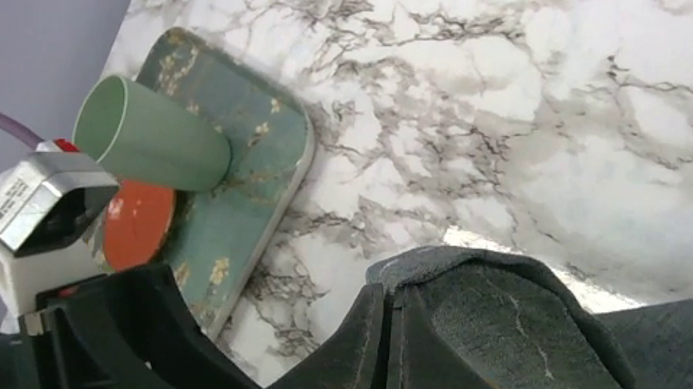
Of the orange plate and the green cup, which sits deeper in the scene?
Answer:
The orange plate
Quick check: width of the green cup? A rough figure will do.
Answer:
Around 68 mm
